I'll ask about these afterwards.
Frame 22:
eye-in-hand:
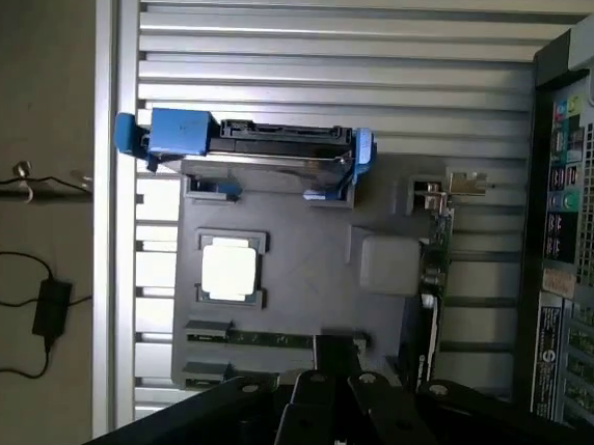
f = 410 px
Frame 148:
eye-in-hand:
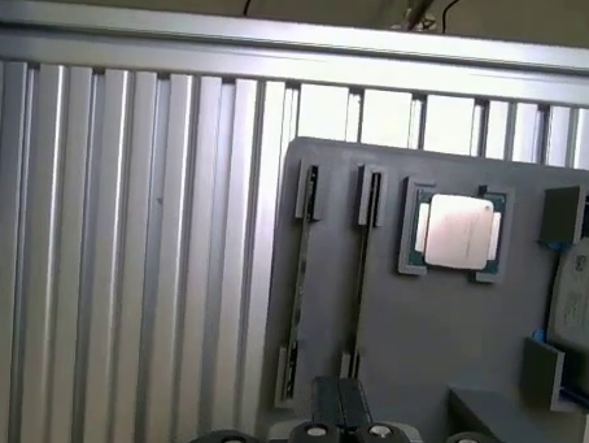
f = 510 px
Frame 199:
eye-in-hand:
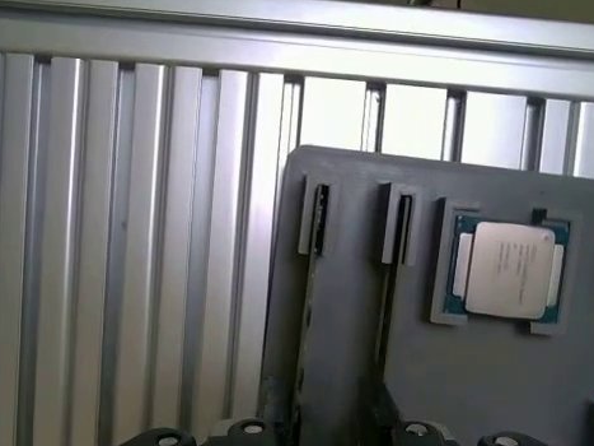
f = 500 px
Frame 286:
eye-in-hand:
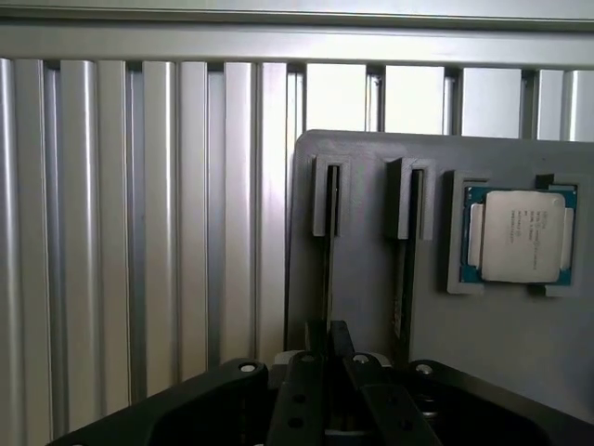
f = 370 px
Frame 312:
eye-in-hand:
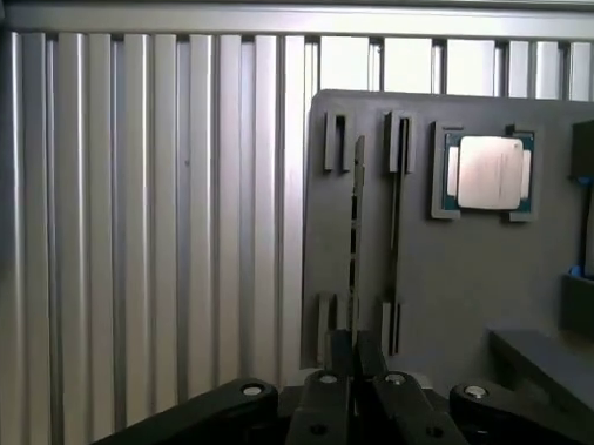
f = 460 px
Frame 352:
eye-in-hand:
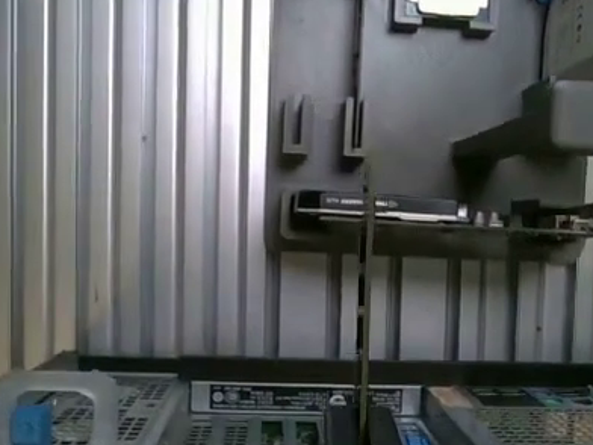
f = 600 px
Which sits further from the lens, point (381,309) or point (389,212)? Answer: Point (381,309)
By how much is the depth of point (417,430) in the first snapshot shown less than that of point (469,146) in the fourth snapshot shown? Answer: 3.8 inches
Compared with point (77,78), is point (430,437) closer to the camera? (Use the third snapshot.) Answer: Yes
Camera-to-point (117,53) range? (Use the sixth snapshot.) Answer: 14.9 inches
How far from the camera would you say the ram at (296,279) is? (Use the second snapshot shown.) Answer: 11.9 inches
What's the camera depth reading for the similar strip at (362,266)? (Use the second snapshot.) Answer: 12.1 inches
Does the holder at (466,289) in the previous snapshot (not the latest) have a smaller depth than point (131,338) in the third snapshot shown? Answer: No
